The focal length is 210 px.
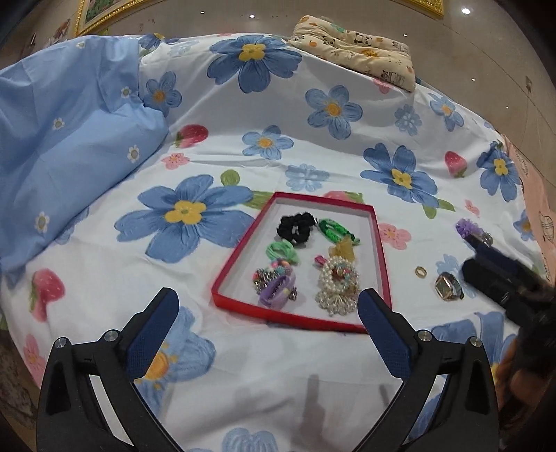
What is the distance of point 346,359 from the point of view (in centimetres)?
15.4

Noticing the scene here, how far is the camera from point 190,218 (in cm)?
38.4

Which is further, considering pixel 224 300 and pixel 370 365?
pixel 224 300

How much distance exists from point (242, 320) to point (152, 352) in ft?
0.548

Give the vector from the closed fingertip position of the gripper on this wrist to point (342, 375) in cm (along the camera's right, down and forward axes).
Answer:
(6.1, 8.5, 0.7)

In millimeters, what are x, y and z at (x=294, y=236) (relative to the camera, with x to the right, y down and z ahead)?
(42, 12, 343)

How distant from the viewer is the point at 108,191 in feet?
1.376

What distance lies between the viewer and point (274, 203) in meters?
0.445

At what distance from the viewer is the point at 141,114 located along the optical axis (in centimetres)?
52.6

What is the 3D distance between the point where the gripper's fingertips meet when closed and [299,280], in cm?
16.5

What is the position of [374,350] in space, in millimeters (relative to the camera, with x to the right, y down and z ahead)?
(101, 116, 161)

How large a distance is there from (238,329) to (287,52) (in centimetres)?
67.3

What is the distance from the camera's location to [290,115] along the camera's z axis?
22.00 inches

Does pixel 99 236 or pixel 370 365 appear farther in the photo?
pixel 99 236

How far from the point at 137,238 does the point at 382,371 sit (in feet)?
1.297

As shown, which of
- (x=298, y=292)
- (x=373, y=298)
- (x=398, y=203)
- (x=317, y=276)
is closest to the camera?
(x=373, y=298)

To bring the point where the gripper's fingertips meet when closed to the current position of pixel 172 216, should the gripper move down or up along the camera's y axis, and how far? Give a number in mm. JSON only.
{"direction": "up", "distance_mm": 58}

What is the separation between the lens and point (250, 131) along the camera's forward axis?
23.47 inches

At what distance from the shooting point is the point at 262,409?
11.7 cm

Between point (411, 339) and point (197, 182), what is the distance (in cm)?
50.0

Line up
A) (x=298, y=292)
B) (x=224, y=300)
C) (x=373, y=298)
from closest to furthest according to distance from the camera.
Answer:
(x=373, y=298) < (x=224, y=300) < (x=298, y=292)

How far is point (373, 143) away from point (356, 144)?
58mm

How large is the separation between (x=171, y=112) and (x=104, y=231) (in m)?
0.474

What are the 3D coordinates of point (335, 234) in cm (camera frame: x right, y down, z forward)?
(12.0, 0.9, 37.0)

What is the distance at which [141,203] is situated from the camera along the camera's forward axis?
1.324ft

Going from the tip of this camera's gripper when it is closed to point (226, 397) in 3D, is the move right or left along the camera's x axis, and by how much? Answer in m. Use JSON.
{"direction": "left", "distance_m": 0.031}

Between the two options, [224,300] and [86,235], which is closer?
[224,300]
